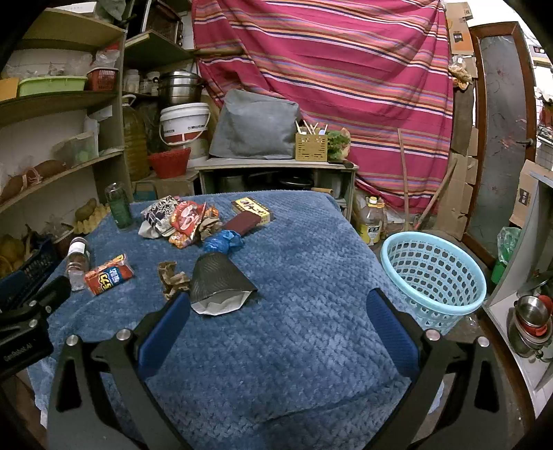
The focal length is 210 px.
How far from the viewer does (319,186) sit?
1.124m

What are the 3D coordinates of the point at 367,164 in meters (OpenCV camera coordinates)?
(0.623, -0.438, 1.341)

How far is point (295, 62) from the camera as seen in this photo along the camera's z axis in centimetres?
101.5

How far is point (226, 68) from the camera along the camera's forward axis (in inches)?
40.62

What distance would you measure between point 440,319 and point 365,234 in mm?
1042

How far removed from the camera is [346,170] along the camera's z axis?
0.925 meters

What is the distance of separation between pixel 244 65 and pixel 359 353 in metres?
1.428

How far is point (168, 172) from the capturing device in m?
0.913

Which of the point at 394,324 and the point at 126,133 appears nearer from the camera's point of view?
the point at 394,324

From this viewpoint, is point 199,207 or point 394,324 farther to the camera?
point 199,207

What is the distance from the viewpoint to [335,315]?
0.255 m

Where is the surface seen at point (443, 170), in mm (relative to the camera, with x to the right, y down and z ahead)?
(1341, -463, 1290)

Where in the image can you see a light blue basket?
(434, 277)

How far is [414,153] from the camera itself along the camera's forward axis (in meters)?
1.277

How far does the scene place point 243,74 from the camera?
3.388 feet

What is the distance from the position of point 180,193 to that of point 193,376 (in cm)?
83.7

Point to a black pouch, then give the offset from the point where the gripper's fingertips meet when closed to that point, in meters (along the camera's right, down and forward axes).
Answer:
(219, 282), offset (-0.073, 0.032, 0.123)

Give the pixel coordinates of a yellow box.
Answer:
(252, 209)

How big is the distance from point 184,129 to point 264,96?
46.8 cm

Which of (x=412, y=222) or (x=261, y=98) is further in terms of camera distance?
(x=412, y=222)
